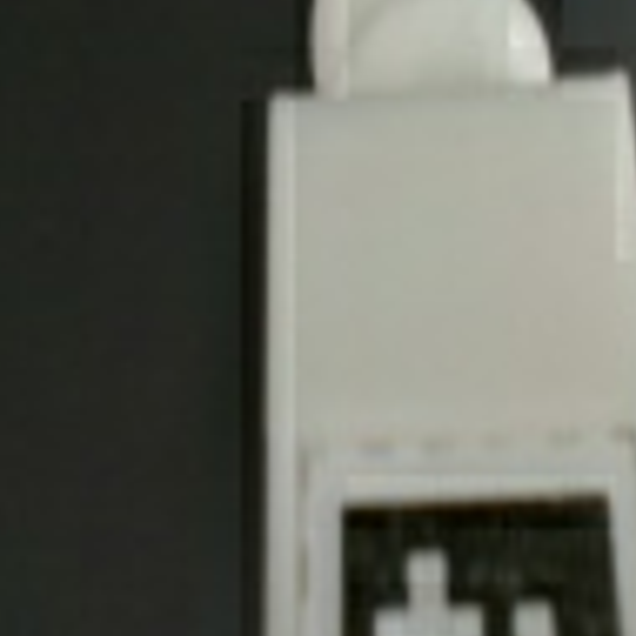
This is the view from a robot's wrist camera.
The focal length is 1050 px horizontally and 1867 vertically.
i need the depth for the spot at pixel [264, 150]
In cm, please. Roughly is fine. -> approximately 24 cm
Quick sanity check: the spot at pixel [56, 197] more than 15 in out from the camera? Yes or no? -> no
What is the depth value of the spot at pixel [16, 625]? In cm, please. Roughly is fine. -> approximately 24 cm
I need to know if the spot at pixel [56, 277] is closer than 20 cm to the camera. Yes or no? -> no
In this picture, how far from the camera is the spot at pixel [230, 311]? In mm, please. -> approximately 245 mm
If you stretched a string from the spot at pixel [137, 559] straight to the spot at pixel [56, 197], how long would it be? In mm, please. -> approximately 49 mm
